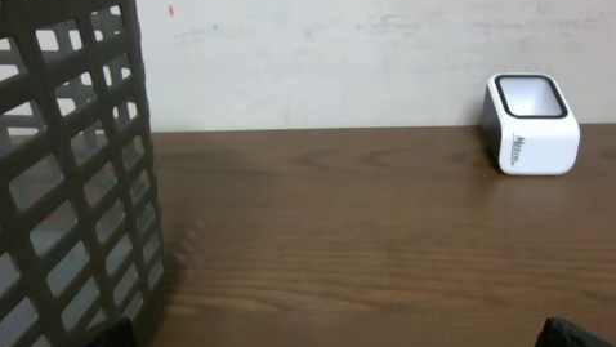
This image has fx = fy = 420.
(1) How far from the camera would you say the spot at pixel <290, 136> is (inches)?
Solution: 23 inches
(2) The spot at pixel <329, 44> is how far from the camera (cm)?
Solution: 56 centimetres
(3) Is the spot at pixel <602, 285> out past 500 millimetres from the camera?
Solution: no
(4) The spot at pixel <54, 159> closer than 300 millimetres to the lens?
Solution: yes
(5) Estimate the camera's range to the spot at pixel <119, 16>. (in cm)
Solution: 23 centimetres
